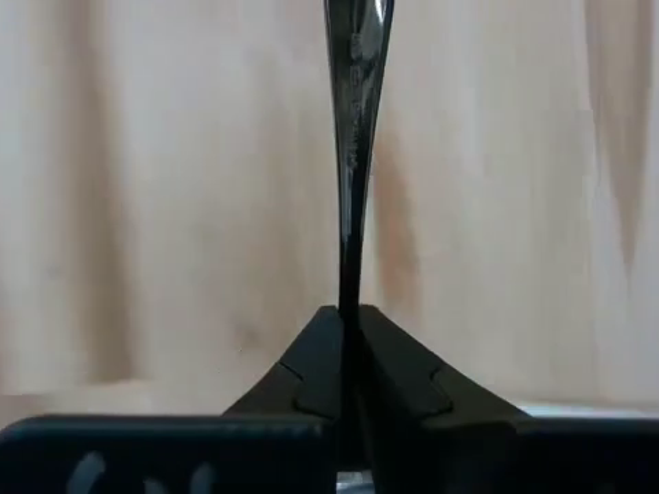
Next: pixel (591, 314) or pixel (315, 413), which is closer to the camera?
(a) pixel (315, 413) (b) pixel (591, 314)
a
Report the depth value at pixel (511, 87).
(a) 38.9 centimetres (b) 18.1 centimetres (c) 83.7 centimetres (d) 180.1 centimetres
b
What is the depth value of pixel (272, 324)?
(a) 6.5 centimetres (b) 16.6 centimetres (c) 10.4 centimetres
b
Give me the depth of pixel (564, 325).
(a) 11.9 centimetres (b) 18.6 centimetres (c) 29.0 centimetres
b
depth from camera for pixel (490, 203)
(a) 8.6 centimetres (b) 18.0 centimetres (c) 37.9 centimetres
b
